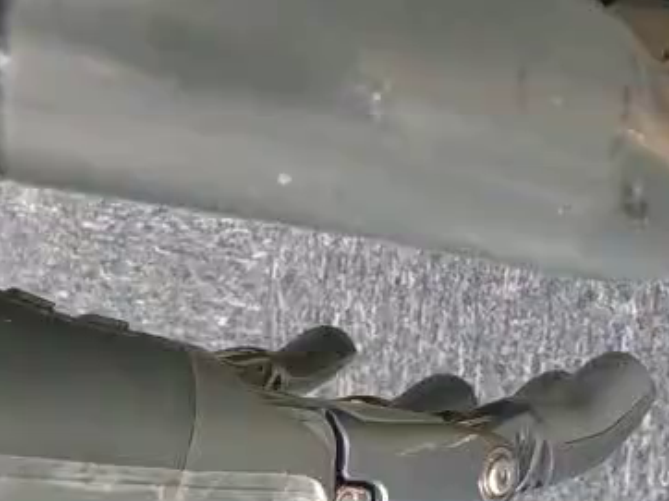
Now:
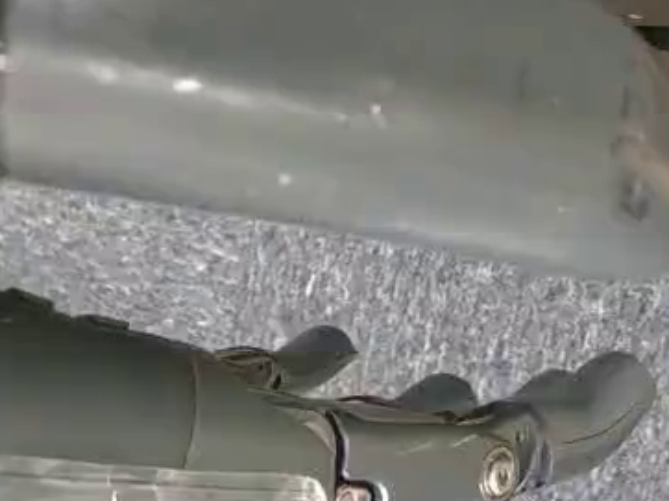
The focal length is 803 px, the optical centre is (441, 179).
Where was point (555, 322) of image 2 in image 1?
[589, 328]
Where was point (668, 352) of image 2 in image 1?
out of view
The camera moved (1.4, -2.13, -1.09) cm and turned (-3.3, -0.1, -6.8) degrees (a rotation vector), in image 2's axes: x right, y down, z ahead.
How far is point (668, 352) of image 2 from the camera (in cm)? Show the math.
In image 1: out of view, so can't triangulate
Estimated depth: about 63.5 cm
